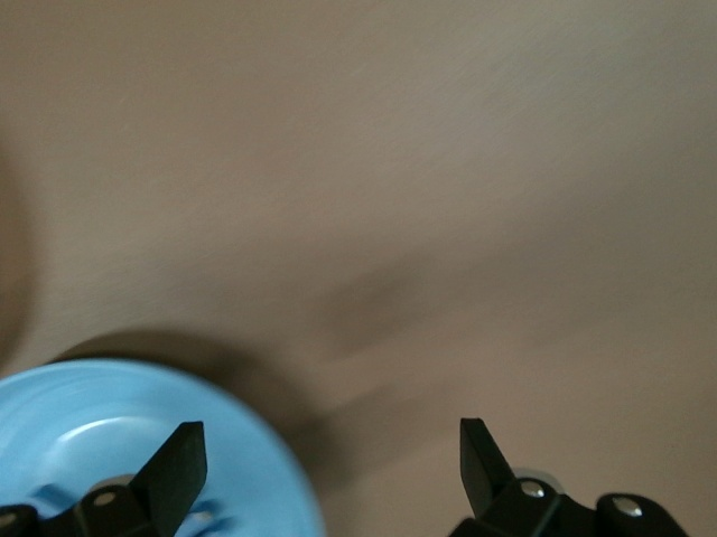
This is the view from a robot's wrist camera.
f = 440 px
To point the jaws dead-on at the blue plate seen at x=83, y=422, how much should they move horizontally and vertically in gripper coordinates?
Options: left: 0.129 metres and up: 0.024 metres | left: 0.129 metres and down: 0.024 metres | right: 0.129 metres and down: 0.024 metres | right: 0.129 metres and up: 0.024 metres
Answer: left: 0.129 metres and down: 0.024 metres
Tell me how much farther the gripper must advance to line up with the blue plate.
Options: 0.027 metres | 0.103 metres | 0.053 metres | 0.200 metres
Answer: 0.053 metres
